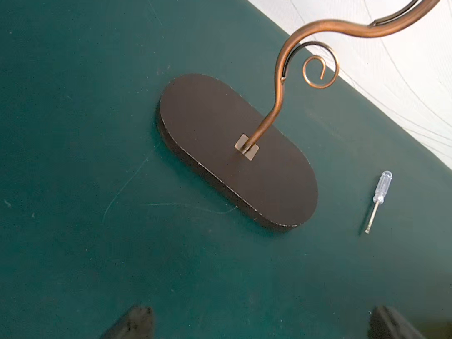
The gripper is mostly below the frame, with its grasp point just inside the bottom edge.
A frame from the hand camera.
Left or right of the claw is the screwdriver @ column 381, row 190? right
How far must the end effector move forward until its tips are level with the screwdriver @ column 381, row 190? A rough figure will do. around 0.32 m
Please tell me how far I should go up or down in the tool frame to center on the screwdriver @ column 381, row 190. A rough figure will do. down 0.15 m
